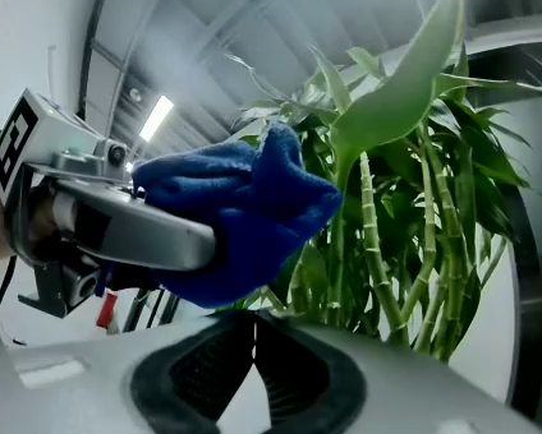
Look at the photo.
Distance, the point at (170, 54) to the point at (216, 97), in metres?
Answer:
roughly 0.820 metres
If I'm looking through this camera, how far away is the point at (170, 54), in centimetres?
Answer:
roughly 174.6 centimetres
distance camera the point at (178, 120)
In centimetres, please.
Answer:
roughly 272.9 centimetres
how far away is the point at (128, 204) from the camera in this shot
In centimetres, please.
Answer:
roughly 7.7 centimetres
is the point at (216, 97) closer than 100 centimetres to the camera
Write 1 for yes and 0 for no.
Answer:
0
